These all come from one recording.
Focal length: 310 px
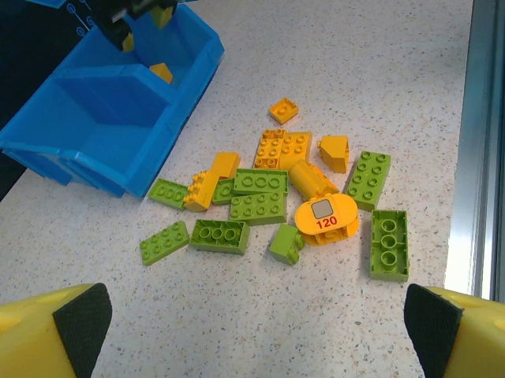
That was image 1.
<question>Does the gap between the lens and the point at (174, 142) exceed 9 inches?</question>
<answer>yes</answer>
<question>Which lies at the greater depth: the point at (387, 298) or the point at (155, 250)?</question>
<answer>point at (155, 250)</answer>
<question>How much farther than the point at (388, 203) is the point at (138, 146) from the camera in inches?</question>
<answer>7.3</answer>
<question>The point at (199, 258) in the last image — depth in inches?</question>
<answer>14.3</answer>
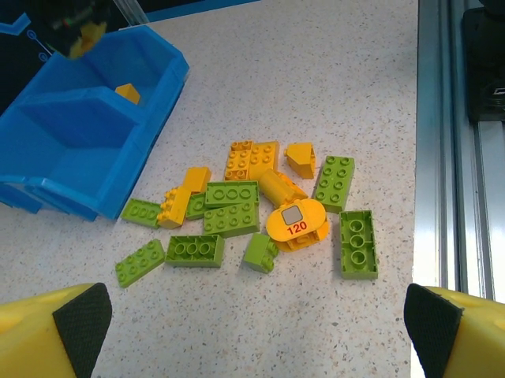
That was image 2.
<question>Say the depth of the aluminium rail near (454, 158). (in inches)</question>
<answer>13.1</answer>
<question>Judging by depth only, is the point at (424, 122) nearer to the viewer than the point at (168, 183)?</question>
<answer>yes</answer>
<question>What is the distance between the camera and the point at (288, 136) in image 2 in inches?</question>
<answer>16.5</answer>
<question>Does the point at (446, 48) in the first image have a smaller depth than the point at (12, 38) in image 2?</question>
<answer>yes</answer>
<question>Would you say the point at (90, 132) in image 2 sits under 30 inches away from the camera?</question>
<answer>yes</answer>
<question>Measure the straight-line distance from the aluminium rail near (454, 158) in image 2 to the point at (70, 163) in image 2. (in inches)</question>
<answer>23.1</answer>
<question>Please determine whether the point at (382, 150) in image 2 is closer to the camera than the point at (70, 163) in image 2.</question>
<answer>yes</answer>
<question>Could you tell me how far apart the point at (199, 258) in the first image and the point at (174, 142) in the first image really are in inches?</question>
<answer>8.2</answer>
